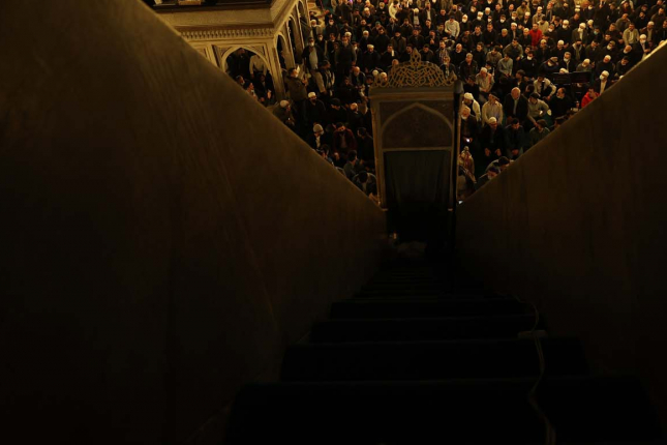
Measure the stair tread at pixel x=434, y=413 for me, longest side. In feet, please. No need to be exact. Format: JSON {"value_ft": 3}
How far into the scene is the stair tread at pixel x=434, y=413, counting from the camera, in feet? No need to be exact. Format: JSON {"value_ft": 5}
